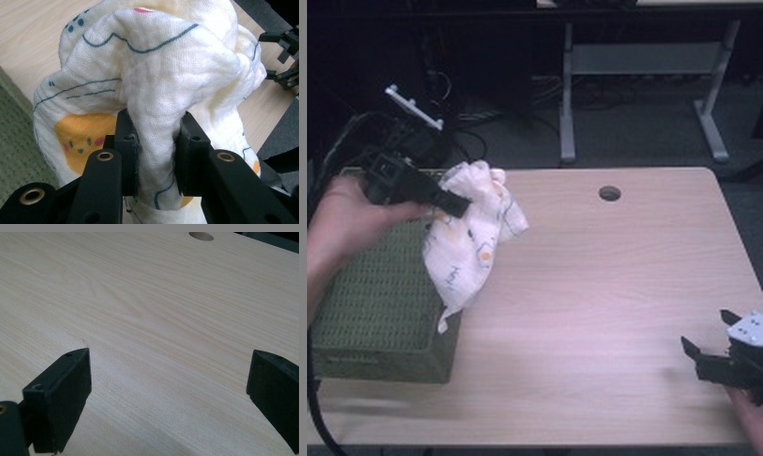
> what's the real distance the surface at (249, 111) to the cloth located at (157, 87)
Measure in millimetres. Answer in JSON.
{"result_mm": 445}
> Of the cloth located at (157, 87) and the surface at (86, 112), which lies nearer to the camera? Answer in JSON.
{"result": "cloth located at (157, 87)"}
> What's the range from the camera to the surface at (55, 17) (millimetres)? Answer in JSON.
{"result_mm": 395}
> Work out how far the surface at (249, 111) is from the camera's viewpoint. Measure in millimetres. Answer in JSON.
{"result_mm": 467}
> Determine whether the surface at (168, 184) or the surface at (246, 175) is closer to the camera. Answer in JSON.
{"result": "surface at (246, 175)"}
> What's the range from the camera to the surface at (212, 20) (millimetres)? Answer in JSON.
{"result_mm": 88}
